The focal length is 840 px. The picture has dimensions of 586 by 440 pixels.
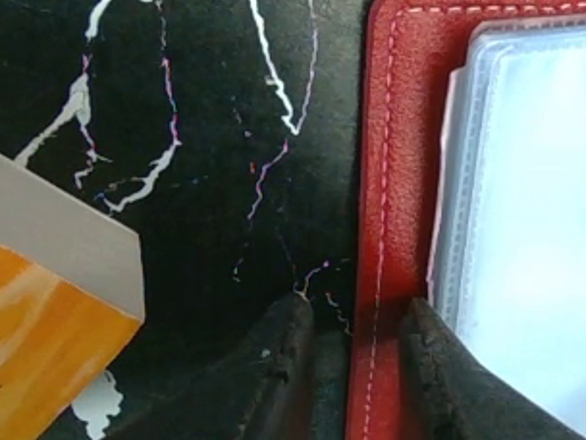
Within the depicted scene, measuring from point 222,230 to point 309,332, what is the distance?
0.022 metres

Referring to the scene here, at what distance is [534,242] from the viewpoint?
138 mm

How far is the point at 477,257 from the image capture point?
0.452 ft

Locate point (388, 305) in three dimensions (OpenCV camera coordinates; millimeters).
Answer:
(18, 16, 151)

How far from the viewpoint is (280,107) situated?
0.129m

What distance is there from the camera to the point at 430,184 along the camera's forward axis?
13.9cm

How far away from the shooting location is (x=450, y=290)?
142 millimetres

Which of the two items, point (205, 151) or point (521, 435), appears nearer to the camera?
point (521, 435)

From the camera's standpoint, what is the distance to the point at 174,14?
0.389ft

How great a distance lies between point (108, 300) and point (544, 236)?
0.072 meters

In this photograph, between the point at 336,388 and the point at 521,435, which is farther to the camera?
the point at 336,388

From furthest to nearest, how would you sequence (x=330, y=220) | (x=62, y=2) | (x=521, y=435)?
1. (x=330, y=220)
2. (x=62, y=2)
3. (x=521, y=435)

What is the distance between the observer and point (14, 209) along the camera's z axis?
0.378 feet

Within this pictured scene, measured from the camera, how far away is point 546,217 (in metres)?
0.136

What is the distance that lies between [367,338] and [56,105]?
69 mm

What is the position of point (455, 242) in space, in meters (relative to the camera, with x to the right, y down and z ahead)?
(0.027, 0.004, 0.137)

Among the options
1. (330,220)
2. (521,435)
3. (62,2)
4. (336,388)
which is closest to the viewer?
(521,435)

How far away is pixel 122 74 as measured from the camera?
122 mm

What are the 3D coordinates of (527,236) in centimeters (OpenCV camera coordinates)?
(4.0, 0.3, 13.8)

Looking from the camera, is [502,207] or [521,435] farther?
[502,207]

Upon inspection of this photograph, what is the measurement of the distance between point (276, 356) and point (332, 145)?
0.039 meters
